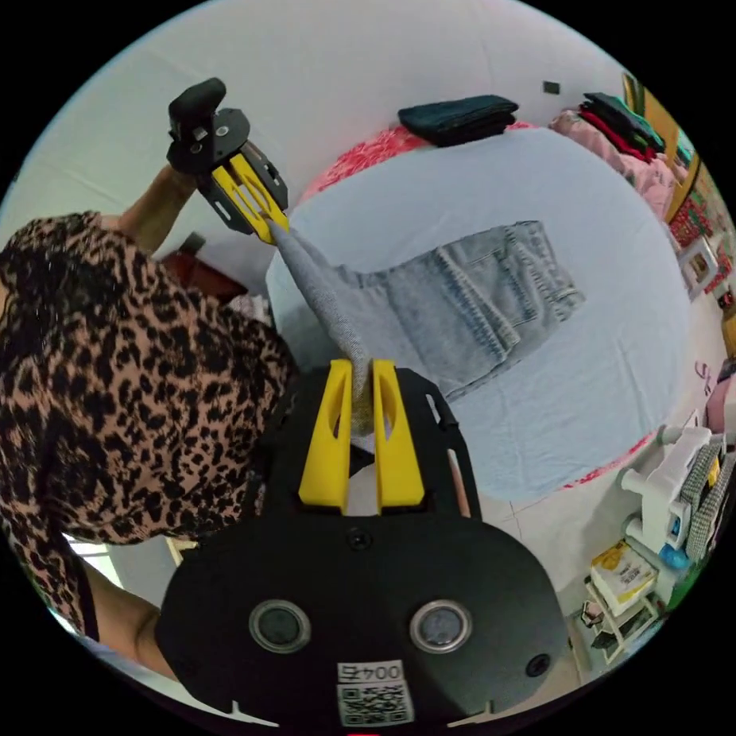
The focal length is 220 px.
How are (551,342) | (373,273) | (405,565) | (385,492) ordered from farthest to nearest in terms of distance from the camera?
(373,273) → (551,342) → (385,492) → (405,565)

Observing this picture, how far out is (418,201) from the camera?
49.7 centimetres

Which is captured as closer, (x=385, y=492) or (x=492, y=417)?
(x=385, y=492)

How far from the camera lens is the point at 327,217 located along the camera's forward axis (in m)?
0.600

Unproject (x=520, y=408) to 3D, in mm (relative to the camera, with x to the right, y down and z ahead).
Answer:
(287, 76, 354)

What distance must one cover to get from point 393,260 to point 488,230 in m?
0.229

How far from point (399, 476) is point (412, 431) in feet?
0.064

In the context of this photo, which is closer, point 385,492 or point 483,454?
point 385,492

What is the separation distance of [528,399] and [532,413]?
0.093 ft

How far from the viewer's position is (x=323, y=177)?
66.9cm

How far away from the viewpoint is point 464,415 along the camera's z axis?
393mm

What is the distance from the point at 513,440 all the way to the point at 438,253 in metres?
0.404

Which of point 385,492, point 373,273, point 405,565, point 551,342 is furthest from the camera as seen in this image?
point 373,273

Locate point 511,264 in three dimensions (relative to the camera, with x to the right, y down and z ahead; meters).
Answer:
(0.295, -0.212, 0.368)

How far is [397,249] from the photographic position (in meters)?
0.486

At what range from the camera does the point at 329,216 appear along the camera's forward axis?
1.962 feet

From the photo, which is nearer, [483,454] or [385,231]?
[483,454]

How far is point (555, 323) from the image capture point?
328 mm

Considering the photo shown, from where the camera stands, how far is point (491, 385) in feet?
1.247

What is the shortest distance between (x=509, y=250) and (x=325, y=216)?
54.8cm

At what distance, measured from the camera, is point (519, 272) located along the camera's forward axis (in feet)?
1.186

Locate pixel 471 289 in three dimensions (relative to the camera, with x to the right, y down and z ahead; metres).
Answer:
(0.209, -0.157, 0.399)

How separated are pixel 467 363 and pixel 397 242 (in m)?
0.336
